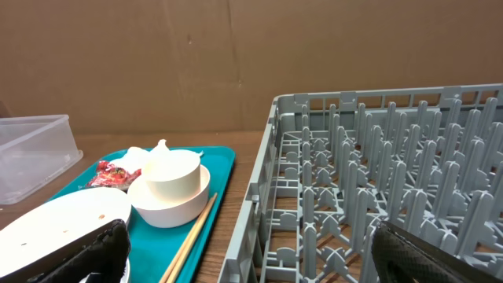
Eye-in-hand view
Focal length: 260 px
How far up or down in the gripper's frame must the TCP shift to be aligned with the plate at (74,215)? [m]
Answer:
down 0.198 metres
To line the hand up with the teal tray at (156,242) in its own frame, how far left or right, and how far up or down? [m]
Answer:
left 0.124 metres / down 0.190 metres
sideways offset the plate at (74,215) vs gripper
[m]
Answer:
left 0.274 metres
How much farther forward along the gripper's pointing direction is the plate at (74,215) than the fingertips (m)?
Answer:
approximately 0.236 metres
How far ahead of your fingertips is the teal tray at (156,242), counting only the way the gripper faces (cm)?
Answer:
approximately 17.5 centimetres
